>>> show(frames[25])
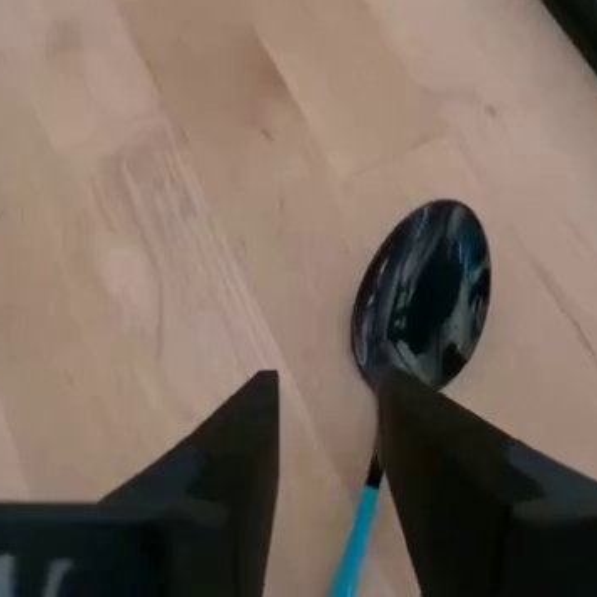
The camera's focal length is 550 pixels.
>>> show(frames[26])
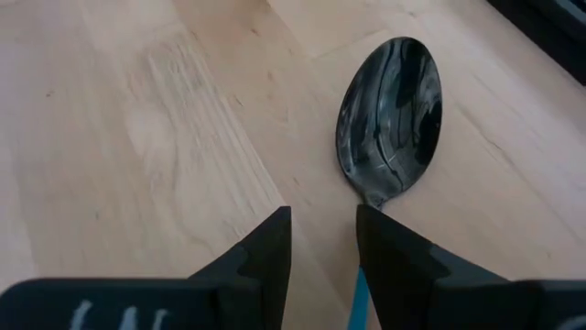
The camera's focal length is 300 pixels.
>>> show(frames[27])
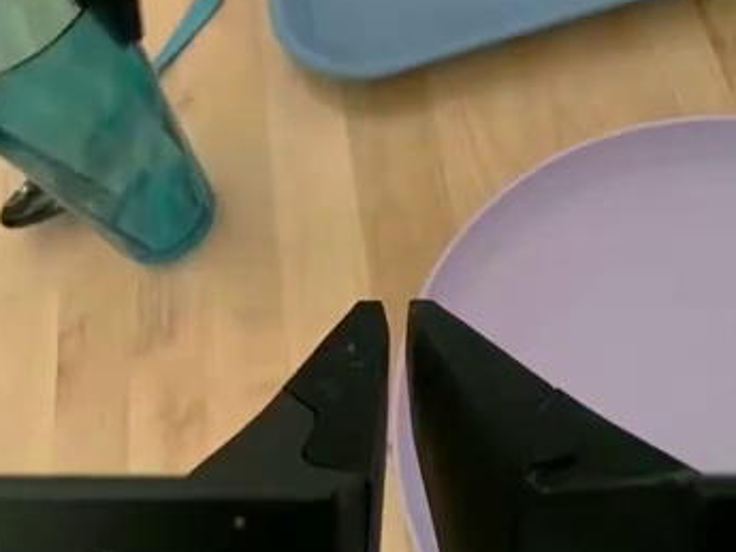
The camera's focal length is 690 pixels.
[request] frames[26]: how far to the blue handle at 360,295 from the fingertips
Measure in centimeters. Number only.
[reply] 2.9
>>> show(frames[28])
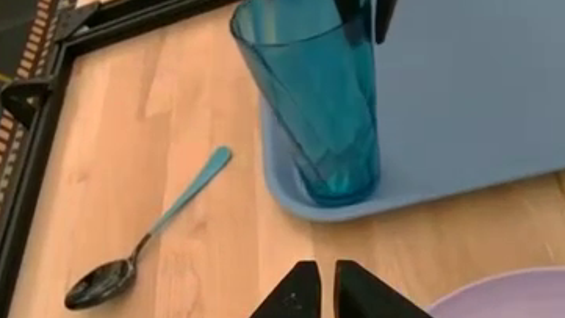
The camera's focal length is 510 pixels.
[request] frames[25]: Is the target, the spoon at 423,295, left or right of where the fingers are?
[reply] right
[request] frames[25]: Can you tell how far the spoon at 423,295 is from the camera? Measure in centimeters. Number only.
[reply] 16.1
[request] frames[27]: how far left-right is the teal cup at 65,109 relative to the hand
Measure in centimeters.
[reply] left by 11.9
